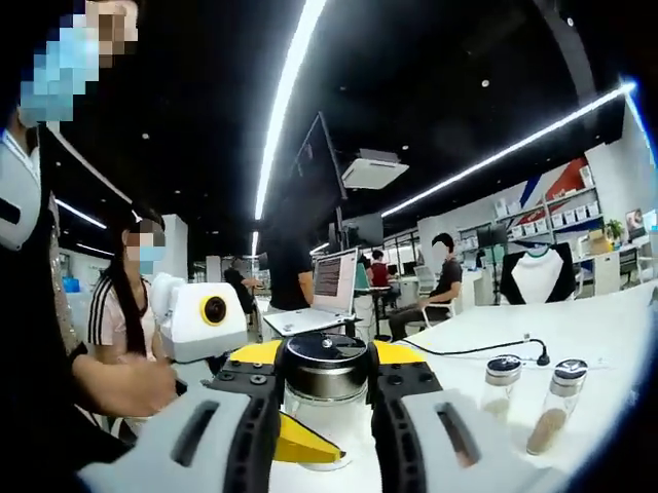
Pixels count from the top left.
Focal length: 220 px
point (448, 314) observed depth: 1.73 meters.
point (358, 128) z-depth: 2.69 meters.
true distance point (417, 163) to point (219, 263): 5.41 meters.
point (294, 217) z distance from camera: 1.09 meters.
camera depth of point (409, 377): 0.07 meters.
depth at point (417, 163): 3.57 meters.
point (181, 350) camera depth: 0.12 meters.
line length point (294, 217) to point (358, 128): 2.27 meters.
